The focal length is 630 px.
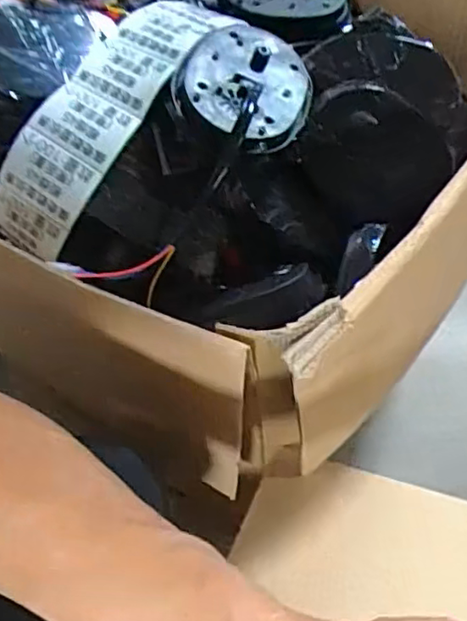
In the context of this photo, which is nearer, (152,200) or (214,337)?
(214,337)

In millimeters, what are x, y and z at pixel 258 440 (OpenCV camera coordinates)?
(25, 127, 624)

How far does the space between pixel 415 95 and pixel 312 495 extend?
1.366 ft

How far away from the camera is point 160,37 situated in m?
0.601

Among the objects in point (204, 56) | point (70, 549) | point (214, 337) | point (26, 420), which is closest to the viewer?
point (70, 549)

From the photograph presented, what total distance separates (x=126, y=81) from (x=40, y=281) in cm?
22.3

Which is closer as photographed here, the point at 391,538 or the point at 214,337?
the point at 214,337

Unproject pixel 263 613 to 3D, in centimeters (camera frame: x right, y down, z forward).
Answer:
(1.2, 12.5, 26.6)

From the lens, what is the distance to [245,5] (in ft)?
2.495

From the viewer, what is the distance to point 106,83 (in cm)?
58.9

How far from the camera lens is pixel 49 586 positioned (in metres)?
0.307

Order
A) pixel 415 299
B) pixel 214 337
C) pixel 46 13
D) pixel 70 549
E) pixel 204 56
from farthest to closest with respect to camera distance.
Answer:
pixel 46 13 → pixel 204 56 → pixel 415 299 → pixel 214 337 → pixel 70 549

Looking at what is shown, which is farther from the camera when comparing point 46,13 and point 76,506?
point 46,13

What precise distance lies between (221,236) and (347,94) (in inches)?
7.21

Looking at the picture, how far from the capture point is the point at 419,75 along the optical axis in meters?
0.632

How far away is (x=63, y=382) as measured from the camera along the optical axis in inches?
23.13

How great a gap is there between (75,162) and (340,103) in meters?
0.256

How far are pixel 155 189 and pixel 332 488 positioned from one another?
12.85 inches

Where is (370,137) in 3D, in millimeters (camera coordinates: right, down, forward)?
(136, -171, 616)

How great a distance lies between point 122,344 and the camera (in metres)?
0.479

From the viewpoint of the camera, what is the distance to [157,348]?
458 mm

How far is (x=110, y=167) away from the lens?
1.916 ft

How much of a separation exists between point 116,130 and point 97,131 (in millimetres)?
17
